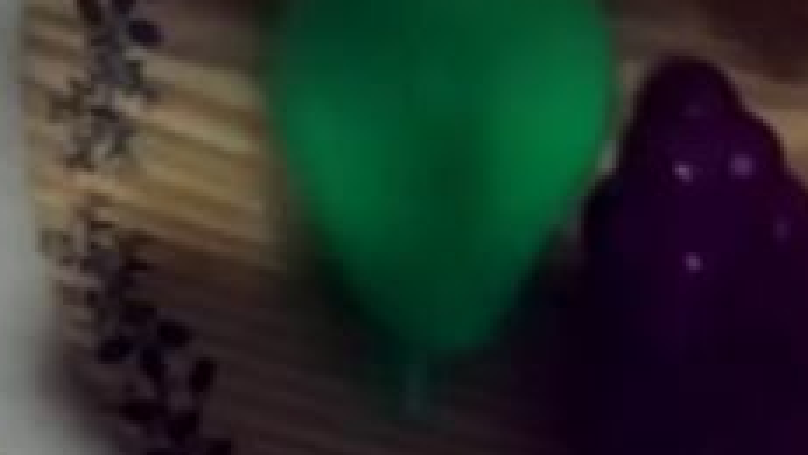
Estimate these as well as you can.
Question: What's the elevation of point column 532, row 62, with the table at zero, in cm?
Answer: It's 5.0 cm up.

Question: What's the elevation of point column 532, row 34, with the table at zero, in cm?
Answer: It's 5.0 cm up.

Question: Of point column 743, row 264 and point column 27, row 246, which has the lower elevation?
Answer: It's point column 27, row 246.

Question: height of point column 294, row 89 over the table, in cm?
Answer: It's 3.9 cm up.

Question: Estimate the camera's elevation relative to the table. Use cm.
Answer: It's 27.6 cm up.

